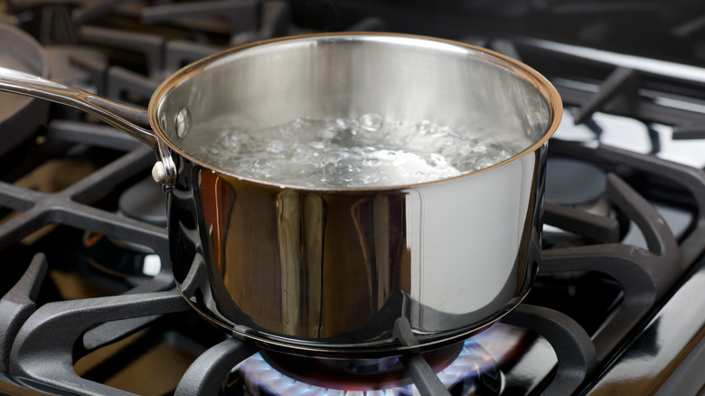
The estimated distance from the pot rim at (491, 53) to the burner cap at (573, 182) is 128 millimetres.
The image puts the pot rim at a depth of 642 millimetres.
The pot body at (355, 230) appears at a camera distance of 518 millimetres.
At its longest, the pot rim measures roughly 209 millimetres.
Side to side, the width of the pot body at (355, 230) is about 172 millimetres.
